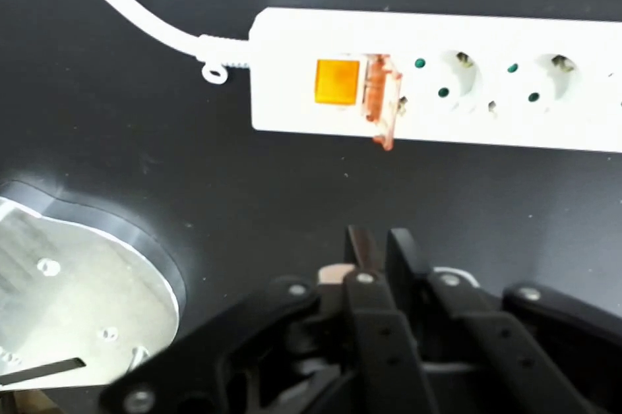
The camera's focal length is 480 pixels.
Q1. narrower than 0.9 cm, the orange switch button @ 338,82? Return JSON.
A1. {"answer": false}

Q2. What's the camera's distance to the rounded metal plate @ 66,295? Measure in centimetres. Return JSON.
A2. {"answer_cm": 34.5}

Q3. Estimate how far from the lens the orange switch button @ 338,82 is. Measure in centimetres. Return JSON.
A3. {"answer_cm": 22.3}

